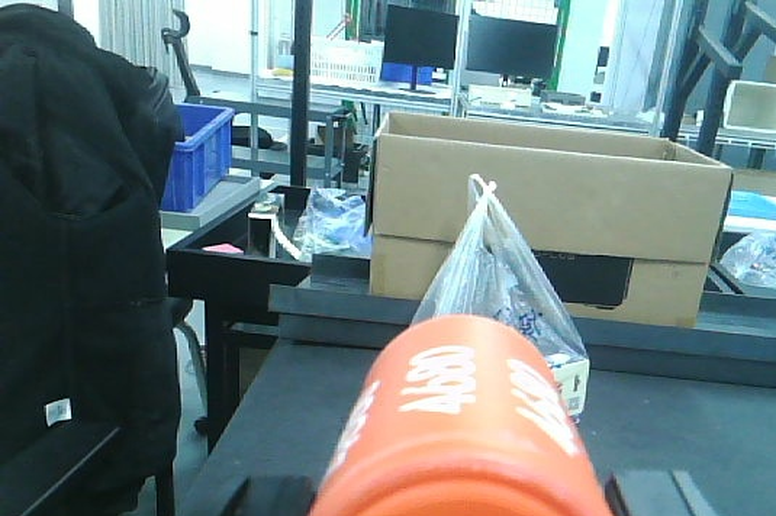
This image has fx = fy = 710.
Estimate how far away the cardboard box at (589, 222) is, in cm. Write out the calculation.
Physical size ≈ 44.7 cm
Edge pixels: (373, 200), (716, 236)
Size in the image = √((716 − 373)² + (236 − 200)²) = 345 px
Depth = focal length × physical size ÷ size in the image = 710 × 44.7 ÷ 345 = 92.0 cm
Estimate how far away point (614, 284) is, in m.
0.960
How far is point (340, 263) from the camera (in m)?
1.069
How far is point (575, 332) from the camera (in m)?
0.798
